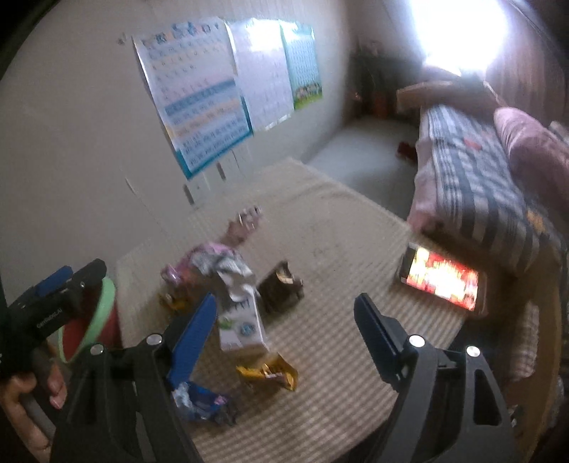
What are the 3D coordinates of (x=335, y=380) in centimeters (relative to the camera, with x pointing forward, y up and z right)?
(21.8, -16.7, 6.1)

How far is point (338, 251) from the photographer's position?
1.134 feet

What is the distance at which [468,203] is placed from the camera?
0.29 metres

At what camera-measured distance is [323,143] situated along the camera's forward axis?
1541mm

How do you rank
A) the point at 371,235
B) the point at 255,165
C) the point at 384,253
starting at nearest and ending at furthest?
1. the point at 384,253
2. the point at 371,235
3. the point at 255,165

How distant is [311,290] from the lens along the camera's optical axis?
0.31 m

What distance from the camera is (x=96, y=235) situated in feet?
1.58

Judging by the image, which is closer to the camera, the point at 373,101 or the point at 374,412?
the point at 374,412

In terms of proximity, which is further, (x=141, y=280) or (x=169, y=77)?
(x=169, y=77)

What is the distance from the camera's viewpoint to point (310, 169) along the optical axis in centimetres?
51.9

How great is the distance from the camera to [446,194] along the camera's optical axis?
32.3 cm

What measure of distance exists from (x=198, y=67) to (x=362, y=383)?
95.1 cm

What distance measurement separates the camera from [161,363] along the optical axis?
64mm

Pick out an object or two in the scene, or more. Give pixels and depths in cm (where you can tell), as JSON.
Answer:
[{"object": "yellow wrapper", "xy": [268, 372], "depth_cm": 22.0}, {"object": "striped beige table", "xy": [338, 235], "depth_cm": 36.7}, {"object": "blue wrapper", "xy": [202, 400], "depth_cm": 19.6}, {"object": "white milk carton", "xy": [240, 320], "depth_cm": 25.1}, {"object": "purple wrapper", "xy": [213, 253]}, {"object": "brown wrapper", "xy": [281, 288], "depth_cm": 28.0}]

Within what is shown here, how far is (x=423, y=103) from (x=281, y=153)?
950mm

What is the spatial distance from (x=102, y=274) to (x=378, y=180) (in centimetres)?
134.3

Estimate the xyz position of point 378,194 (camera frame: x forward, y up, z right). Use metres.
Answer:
(1.121, 0.258, 0.521)

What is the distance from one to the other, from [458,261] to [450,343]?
14.5cm
